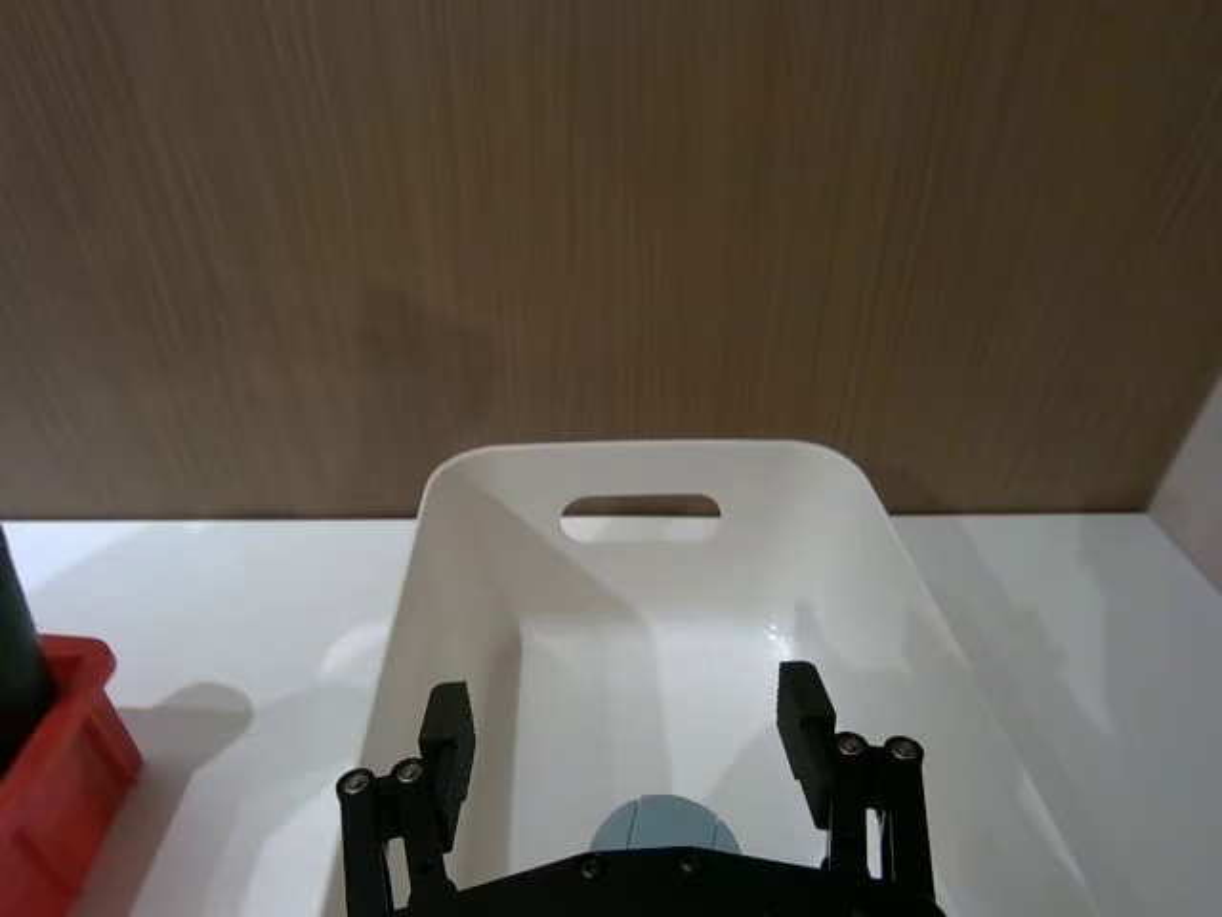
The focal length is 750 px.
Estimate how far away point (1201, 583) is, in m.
0.451
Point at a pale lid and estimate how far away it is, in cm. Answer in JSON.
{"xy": [663, 828], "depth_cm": 24.1}
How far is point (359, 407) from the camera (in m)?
0.444
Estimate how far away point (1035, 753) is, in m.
0.360
